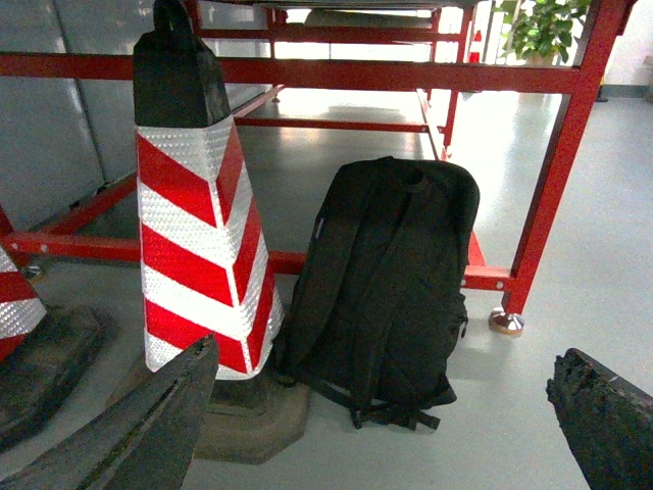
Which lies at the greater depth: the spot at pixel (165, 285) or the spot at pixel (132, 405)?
spot at pixel (165, 285)

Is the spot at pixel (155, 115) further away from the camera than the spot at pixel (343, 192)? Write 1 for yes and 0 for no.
0

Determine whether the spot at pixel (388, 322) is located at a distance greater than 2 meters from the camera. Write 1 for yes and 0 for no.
0

